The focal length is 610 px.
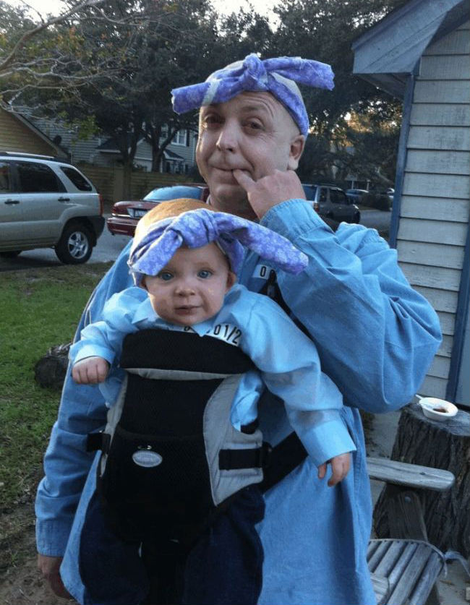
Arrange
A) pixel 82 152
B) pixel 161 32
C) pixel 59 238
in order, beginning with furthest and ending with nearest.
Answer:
1. pixel 82 152
2. pixel 161 32
3. pixel 59 238

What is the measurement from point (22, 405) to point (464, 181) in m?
4.13

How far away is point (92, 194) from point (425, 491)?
10.1 meters

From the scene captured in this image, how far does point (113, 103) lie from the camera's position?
27641 mm

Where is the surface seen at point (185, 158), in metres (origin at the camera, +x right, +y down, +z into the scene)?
(-3.49, -10.15, 42.75)

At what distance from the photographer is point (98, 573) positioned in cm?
135

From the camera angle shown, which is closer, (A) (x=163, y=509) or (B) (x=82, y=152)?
(A) (x=163, y=509)

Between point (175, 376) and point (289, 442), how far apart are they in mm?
321

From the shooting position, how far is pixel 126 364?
4.22ft

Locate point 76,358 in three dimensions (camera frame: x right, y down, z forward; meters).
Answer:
(-0.36, 0.13, 1.37)

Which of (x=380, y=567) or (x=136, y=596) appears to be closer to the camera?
(x=136, y=596)

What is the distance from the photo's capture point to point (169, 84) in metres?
26.8

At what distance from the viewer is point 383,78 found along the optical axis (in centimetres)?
533

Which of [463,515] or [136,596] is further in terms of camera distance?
[463,515]

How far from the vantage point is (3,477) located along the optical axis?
12.9 ft

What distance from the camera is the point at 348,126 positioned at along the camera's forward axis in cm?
3244

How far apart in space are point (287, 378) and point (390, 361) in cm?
23

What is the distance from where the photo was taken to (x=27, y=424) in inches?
185

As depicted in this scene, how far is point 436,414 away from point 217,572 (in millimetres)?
2440

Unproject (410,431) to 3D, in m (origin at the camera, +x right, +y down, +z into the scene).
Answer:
(1.00, 0.73, 3.44)

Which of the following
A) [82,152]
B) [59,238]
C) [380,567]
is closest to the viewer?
[380,567]

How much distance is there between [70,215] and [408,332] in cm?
1093

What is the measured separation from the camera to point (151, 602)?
4.61 feet
